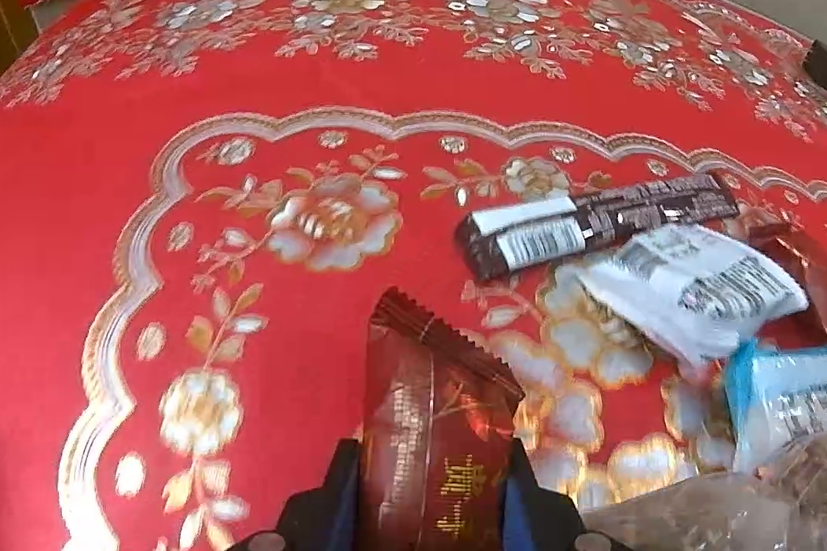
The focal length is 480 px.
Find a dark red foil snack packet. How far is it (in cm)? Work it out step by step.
Pixel: (440, 403)
Endpoints: (361, 454), (507, 467)
Span in the image = sqrt((507 - 361)^2 + (467 - 454)^2) = 147 px
Real span ≈ 3.3 cm
Depth = focal length * real span / span in the image = 480 * 3.3 / 147 = 10.8 cm
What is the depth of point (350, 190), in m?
0.178
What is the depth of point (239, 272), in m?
0.157
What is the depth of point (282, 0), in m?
0.259
